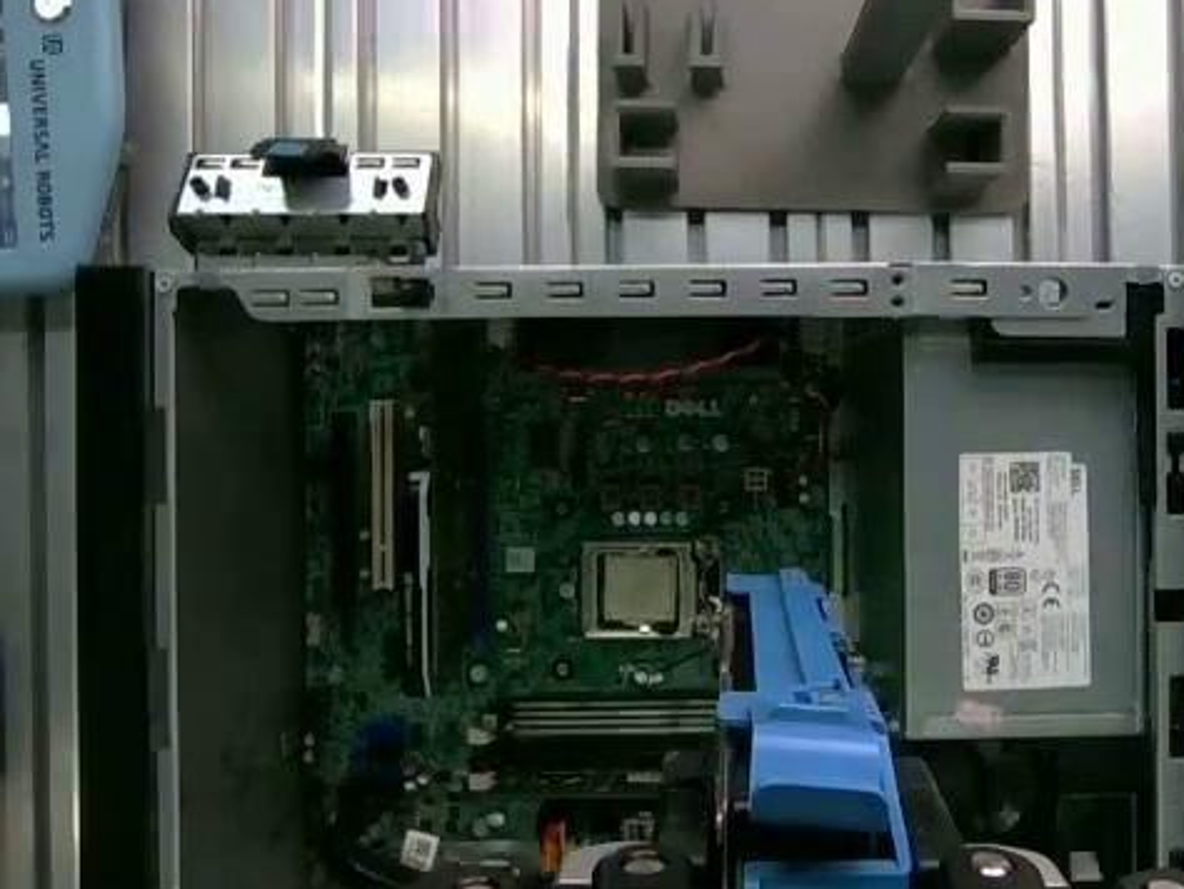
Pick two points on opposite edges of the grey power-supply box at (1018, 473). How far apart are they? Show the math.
True size ≈ 13.5 cm
Edge pixels: (1014, 323), (1026, 734)
Size in the image = √((1026 − 1014)² + (734 − 323)²) = 411 px
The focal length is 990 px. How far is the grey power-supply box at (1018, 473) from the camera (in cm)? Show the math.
Distance = focal length × true size / size in the image = 990 × 13.5 / 411 = 32.5 cm
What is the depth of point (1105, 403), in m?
0.324
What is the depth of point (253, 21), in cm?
47.3
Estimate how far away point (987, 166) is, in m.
0.438
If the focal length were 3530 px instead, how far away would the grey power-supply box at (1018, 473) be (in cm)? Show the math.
Distance = focal length × true size / size in the image = 3530 × 13.5 / 411 = 115.9 cm
